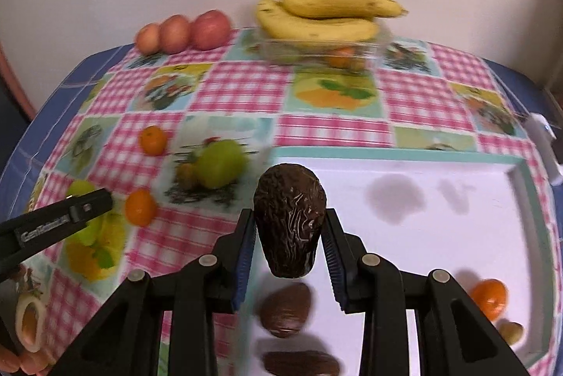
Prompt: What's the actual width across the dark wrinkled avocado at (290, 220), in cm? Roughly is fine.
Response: 3

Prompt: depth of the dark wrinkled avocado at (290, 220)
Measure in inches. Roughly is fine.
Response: 4

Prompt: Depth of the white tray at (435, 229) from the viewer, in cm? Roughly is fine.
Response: 17

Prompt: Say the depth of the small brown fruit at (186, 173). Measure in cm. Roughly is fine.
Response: 21

